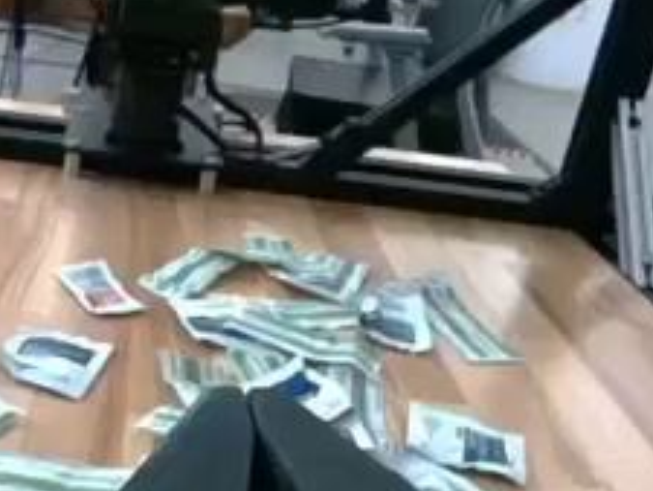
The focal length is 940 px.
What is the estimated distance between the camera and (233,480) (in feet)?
0.26

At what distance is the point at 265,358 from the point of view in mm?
498

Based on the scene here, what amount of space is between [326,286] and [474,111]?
5.539 feet

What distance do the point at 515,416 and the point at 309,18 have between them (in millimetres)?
280

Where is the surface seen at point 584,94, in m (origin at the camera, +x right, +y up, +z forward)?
(0.202, 0.120, 0.807)

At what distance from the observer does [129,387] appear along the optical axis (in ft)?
1.46

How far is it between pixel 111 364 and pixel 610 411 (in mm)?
266

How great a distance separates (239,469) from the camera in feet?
0.27

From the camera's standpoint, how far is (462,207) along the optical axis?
2.633 feet

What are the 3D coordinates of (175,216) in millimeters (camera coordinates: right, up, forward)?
(-110, 21, 671)

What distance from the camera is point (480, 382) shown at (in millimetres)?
529

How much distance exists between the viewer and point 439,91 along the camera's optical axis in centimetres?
77.2

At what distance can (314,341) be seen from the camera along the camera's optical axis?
1.725 feet

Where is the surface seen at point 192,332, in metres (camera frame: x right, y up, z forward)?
(-0.074, -0.048, 0.511)

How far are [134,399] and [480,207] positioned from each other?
43.6 centimetres

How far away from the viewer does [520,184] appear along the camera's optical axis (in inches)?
32.95
